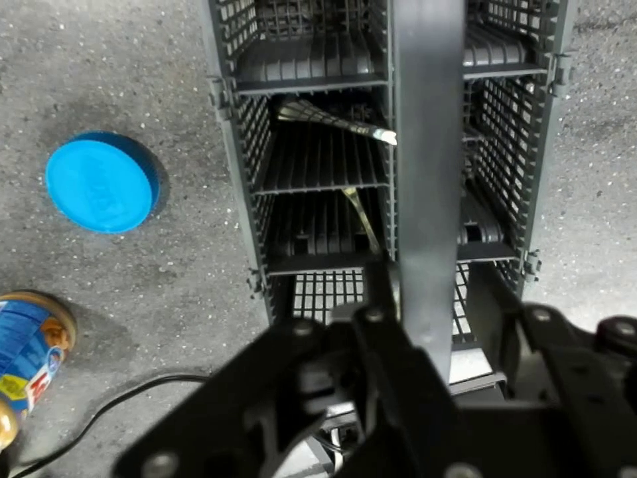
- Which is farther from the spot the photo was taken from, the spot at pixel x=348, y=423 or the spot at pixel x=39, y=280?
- The spot at pixel x=348, y=423, by depth.
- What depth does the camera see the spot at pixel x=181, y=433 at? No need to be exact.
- Roughly 87 mm.
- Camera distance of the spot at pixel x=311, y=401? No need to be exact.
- The spot at pixel x=311, y=401 sits about 119 mm away.
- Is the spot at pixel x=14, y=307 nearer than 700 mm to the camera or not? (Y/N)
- Y
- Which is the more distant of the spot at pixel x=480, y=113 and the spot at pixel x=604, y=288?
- That's the spot at pixel x=604, y=288.
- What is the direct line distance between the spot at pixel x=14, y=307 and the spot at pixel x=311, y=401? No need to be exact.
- ~365 mm
